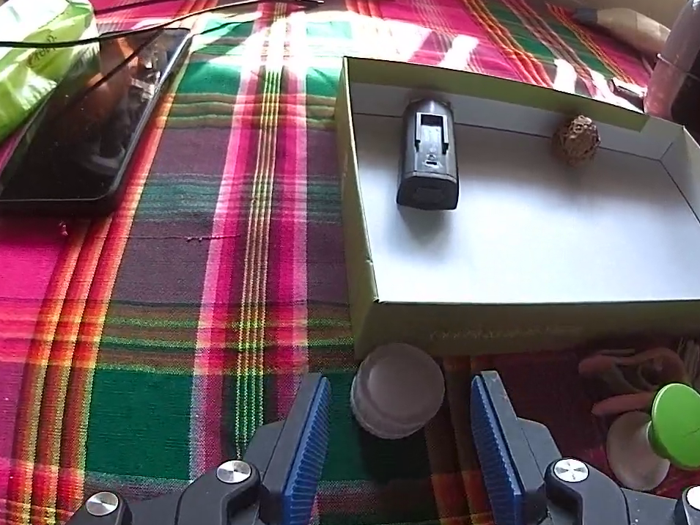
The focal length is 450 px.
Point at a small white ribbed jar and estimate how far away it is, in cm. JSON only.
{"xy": [396, 390], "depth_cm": 13.0}
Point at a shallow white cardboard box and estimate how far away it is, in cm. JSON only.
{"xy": [569, 317], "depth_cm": 14.6}
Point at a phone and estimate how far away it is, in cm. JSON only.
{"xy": [92, 123], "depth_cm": 18.0}
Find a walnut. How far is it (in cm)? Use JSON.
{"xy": [577, 137], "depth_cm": 22.9}
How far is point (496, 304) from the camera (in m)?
0.132
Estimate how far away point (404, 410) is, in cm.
12.8
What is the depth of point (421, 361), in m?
0.137
